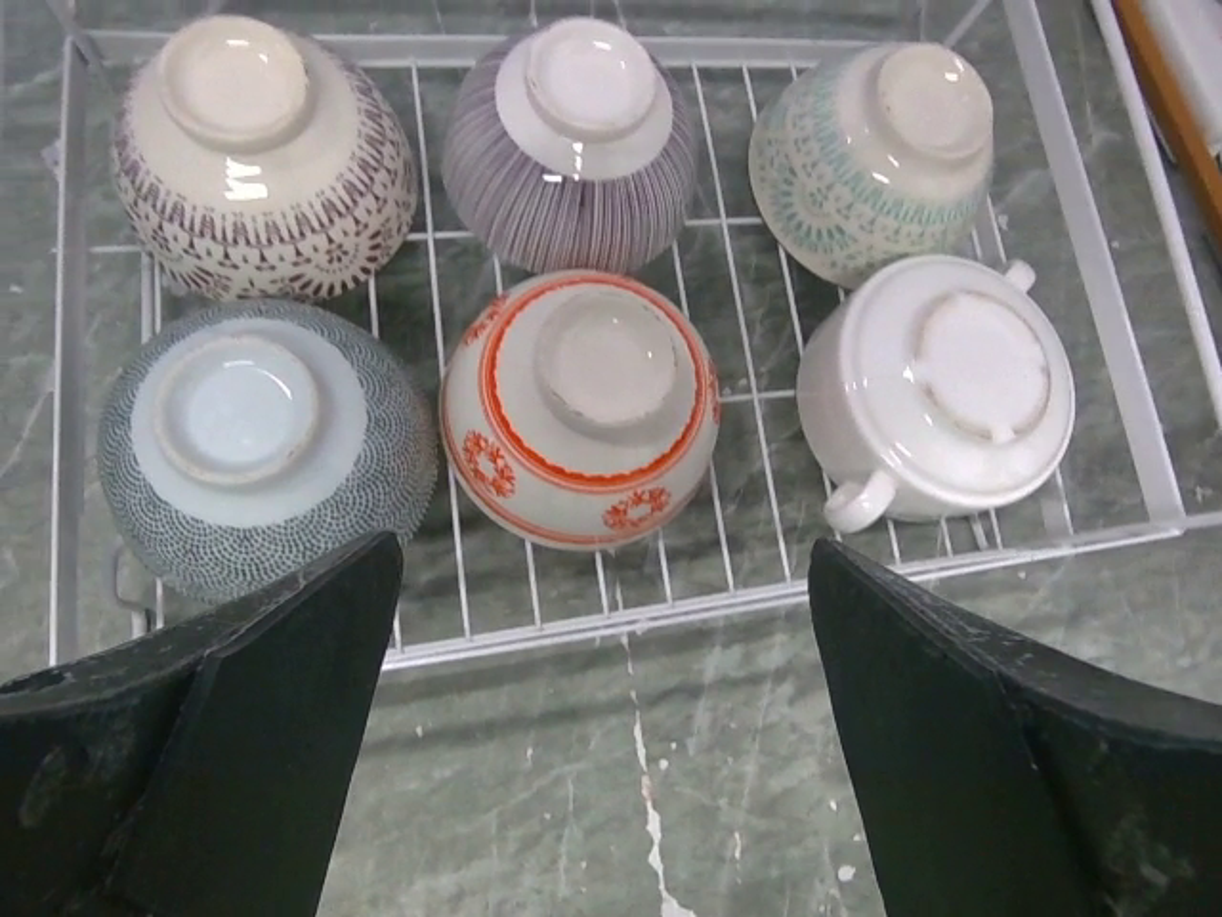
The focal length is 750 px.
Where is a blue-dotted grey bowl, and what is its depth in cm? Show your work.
Location: (264, 434)
Edges: (106, 492), (418, 386)
Span in pixels = √((418 − 106)² + (492 − 386)²) = 330 px
True span ≈ 10.4 cm
Depth = focal length × true span / span in pixels = 750 × 10.4 / 330 = 23.6 cm
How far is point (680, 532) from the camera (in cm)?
35.1
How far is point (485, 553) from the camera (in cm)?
33.2
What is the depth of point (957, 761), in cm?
8.7
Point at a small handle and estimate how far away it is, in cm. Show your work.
Location: (854, 507)
Edges: (825, 517), (896, 490)
Span in pixels = √((896 − 825)² + (517 − 490)²) = 76 px
True span ≈ 2.9 cm
Depth = focal length × true span / span in pixels = 750 × 2.9 / 76 = 28.6 cm
